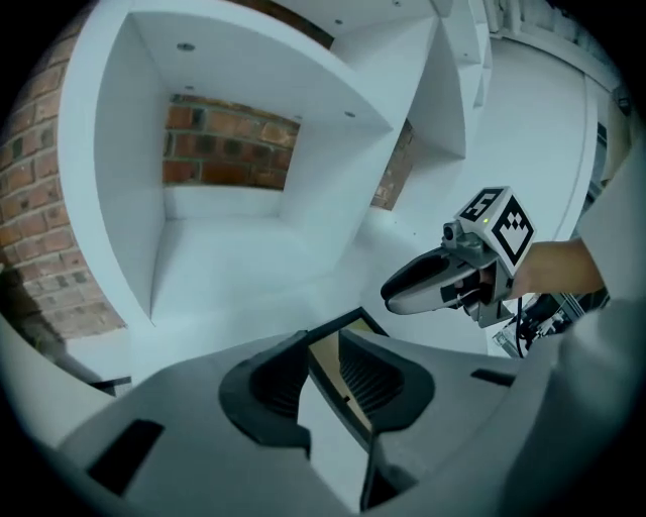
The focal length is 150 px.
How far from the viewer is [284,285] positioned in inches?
8.40

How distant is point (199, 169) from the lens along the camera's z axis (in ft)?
0.862

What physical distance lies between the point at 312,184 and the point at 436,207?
738 mm

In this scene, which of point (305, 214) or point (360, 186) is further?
point (305, 214)

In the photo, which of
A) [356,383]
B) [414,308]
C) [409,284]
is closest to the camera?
[356,383]

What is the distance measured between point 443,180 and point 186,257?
1.005m

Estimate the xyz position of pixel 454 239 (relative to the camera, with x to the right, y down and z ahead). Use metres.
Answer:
(0.168, -0.023, 0.162)

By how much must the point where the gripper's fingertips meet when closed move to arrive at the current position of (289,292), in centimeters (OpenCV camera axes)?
(-5.8, -0.5, 9.6)

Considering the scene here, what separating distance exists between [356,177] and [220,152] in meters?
0.325

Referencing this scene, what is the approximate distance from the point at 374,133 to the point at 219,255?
286 millimetres

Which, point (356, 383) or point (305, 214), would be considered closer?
point (356, 383)

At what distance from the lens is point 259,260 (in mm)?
235

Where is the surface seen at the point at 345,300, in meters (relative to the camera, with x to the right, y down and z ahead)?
(0.033, 0.069, 0.238)

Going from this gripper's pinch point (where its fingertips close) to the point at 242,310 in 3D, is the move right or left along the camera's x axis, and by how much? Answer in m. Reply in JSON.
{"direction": "left", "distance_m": 0.102}

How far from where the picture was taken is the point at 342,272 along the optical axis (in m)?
0.298

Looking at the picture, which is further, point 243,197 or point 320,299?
point 243,197

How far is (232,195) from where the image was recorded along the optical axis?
28.7 cm

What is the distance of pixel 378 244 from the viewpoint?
0.511m

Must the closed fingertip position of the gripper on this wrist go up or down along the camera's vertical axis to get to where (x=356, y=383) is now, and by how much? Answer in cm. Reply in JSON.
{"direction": "down", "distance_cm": 2.1}

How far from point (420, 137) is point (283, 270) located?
36.26 inches

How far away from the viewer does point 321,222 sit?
272 mm

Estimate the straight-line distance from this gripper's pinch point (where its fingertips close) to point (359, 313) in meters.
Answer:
0.129

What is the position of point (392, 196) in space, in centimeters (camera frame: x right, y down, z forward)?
(43.3, -39.8, 90.1)

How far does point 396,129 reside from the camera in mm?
151

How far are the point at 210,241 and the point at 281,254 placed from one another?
12.5cm

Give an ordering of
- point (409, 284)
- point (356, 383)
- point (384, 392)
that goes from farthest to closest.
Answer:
point (409, 284) > point (356, 383) > point (384, 392)

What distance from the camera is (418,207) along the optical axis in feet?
2.450
